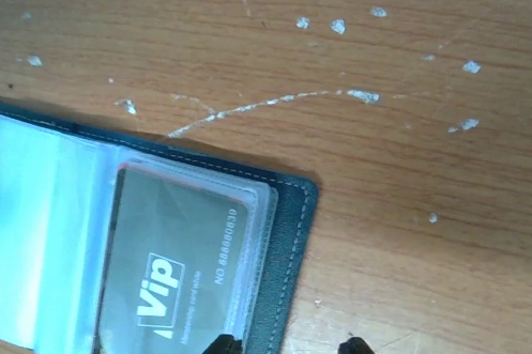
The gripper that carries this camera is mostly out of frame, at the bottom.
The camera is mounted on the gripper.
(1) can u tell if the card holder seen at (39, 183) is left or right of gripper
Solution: Left
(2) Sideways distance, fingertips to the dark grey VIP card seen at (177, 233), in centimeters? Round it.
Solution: Left by 4 cm
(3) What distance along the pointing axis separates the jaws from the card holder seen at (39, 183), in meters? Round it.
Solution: 0.08 m
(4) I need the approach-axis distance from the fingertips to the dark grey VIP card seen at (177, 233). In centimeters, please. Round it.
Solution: 6 cm
